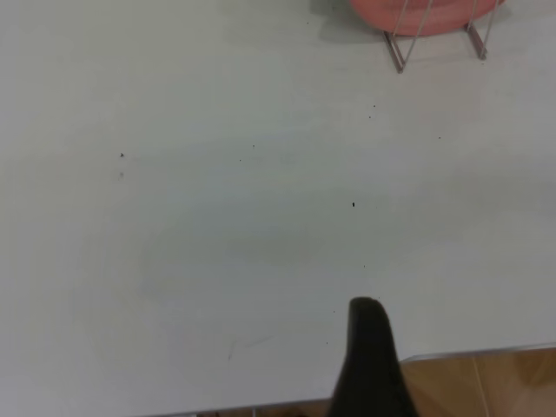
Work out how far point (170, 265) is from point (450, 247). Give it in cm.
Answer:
around 23.4cm
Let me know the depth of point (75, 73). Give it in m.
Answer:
around 0.536m
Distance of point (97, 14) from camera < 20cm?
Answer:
nope
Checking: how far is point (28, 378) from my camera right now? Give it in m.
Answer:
around 0.412m
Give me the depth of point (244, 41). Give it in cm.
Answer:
around 54.8cm
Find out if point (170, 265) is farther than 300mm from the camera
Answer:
yep
